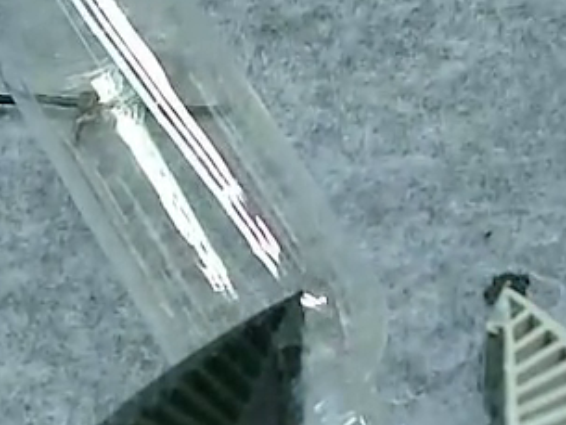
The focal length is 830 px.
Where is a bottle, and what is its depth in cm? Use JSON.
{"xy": [206, 214], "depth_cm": 18.5}
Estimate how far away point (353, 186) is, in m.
0.181
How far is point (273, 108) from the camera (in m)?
0.188
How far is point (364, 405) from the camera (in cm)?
17.2
